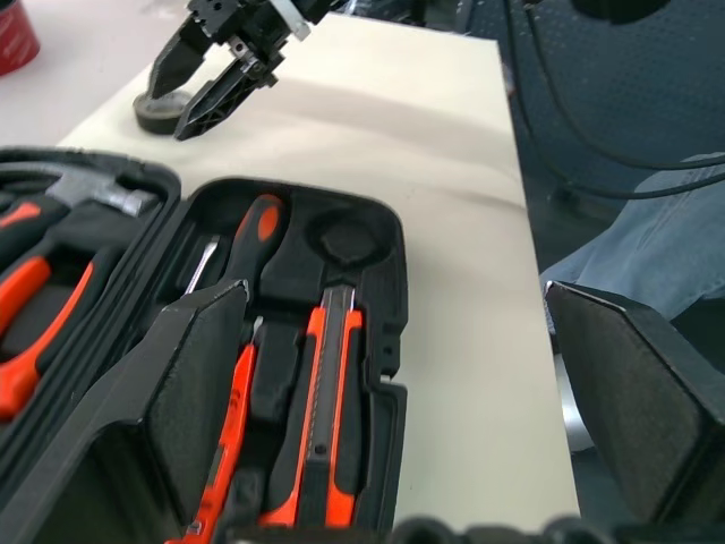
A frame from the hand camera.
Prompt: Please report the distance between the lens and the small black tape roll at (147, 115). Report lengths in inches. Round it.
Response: About 14 in.

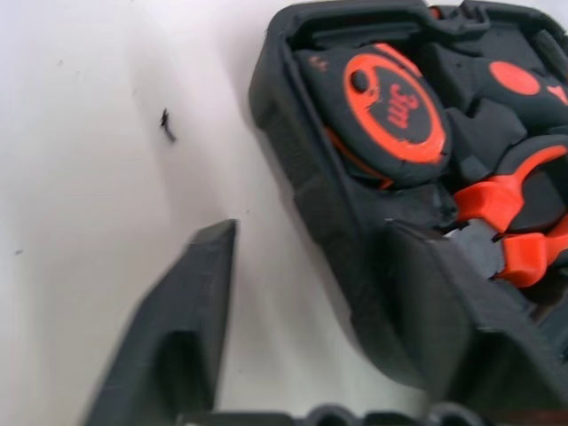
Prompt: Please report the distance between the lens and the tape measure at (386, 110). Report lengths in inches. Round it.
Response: About 5 in.

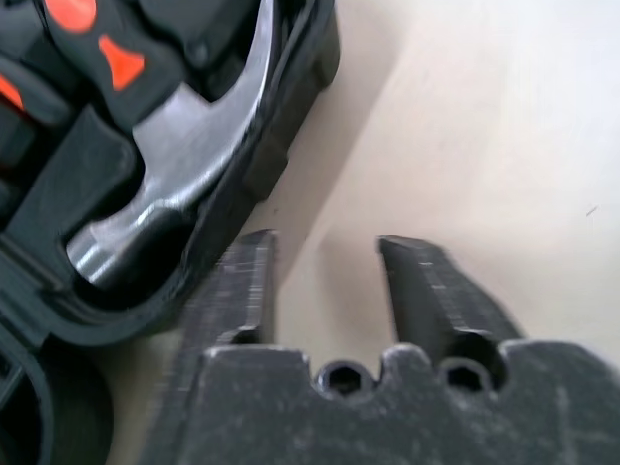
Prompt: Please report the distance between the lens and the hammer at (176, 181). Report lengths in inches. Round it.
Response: About 4 in.

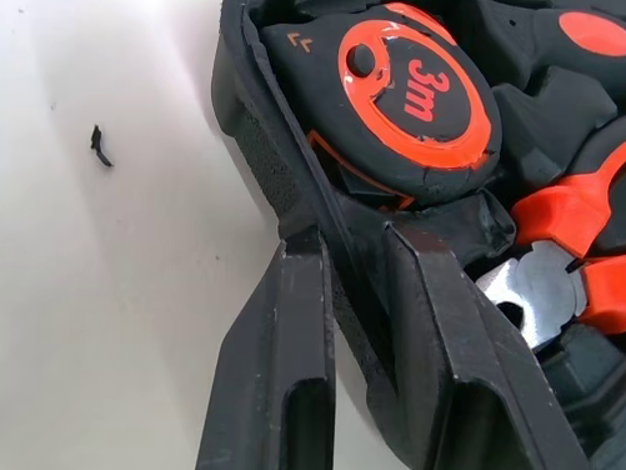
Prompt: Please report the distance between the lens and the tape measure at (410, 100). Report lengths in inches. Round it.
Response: About 5 in.

